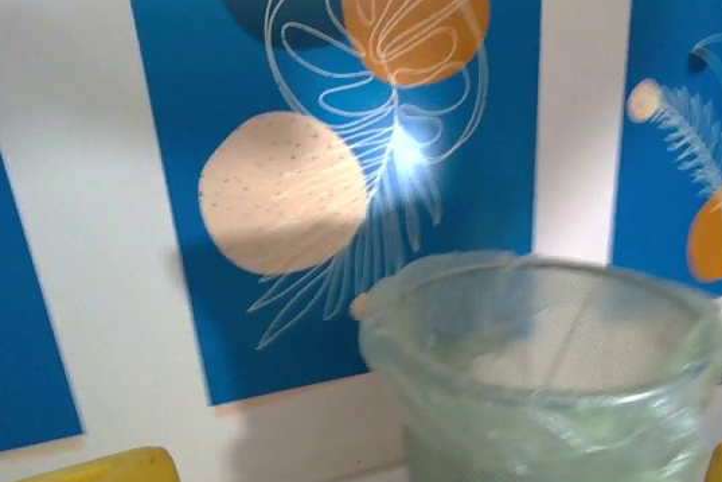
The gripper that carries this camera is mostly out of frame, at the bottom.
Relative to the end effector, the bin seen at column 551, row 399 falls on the right.
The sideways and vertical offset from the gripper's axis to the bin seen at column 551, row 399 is 6.9 centimetres right and 13.0 centimetres down.
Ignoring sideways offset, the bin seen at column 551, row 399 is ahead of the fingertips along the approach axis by 18.4 centimetres.
